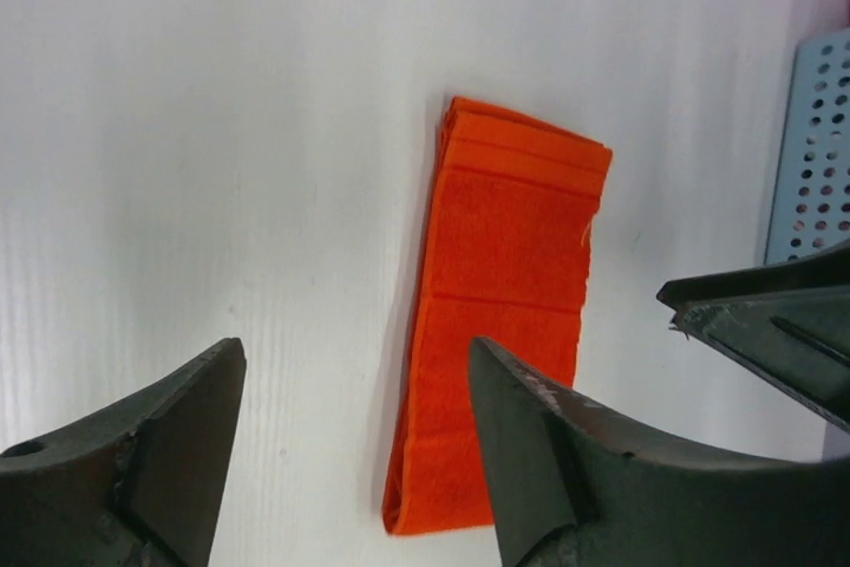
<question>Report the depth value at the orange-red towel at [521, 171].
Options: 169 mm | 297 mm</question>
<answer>297 mm</answer>
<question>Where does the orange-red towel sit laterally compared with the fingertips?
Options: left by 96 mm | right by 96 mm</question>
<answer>right by 96 mm</answer>
